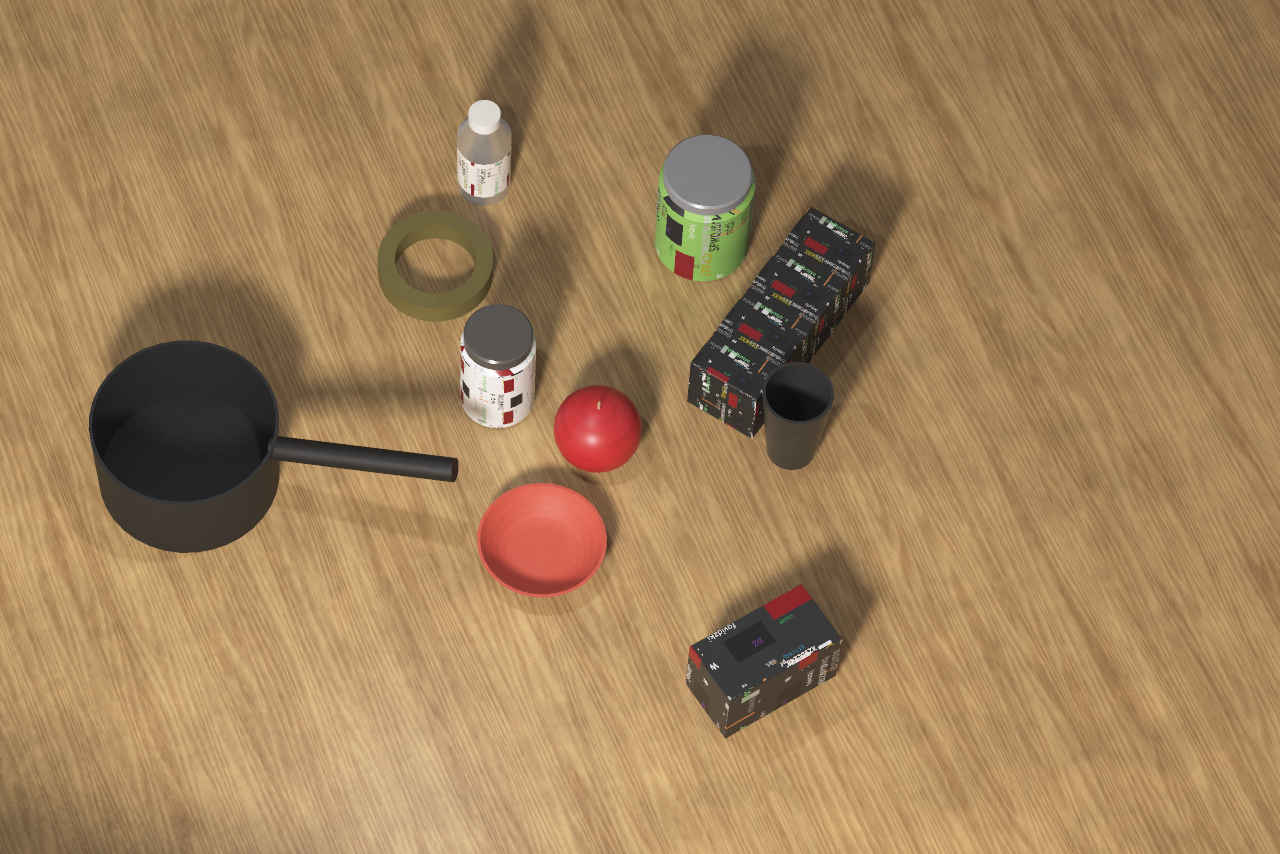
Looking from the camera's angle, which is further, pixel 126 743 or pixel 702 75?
pixel 702 75

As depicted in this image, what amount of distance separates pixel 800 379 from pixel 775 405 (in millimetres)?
39

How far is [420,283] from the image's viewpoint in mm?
4237

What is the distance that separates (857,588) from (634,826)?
0.314 metres

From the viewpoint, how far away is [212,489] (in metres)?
4.115

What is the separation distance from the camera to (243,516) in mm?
4065

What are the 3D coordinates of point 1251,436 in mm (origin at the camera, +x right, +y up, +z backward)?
(567, -9, -4187)

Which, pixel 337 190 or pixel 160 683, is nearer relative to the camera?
pixel 160 683

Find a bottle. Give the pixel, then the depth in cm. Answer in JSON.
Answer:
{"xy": [484, 155], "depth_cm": 421.0}

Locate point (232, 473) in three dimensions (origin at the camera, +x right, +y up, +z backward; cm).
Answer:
(-37.2, -4.2, -412.4)

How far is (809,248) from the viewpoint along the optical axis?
4.187 metres

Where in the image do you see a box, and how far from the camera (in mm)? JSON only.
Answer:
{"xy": [763, 661], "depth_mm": 3968}

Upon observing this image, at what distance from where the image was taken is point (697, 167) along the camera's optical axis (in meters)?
4.160

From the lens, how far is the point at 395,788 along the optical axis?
3.977 meters

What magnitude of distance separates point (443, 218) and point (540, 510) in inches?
12.52

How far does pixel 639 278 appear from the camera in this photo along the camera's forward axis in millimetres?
4249

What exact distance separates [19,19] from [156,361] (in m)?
0.459

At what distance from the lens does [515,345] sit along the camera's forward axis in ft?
13.350
